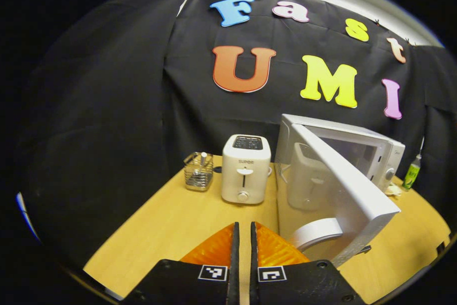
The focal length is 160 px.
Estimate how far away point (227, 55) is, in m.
0.605
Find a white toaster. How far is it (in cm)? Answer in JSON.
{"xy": [245, 150], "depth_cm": 38.1}
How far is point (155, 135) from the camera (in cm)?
64.1
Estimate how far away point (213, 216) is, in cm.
34.3
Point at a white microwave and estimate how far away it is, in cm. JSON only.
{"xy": [336, 160], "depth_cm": 14.8}
